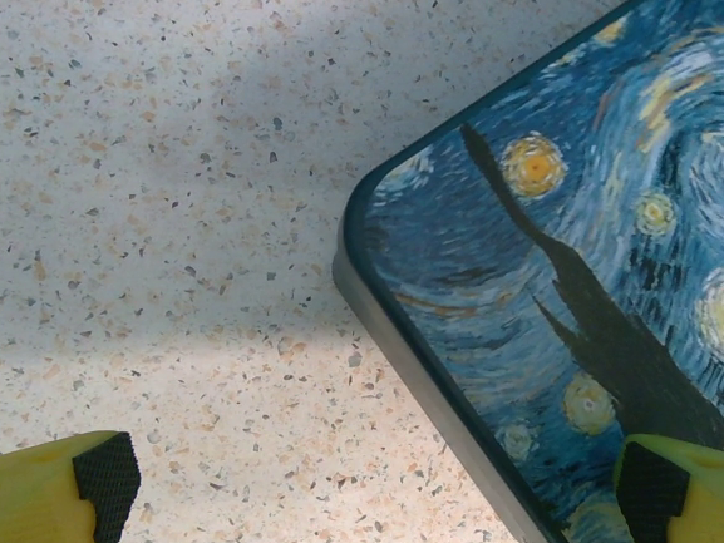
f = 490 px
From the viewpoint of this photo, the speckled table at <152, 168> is 16 cm away.
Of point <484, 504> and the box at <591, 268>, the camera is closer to the box at <591, 268>.
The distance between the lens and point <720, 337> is 10 cm.
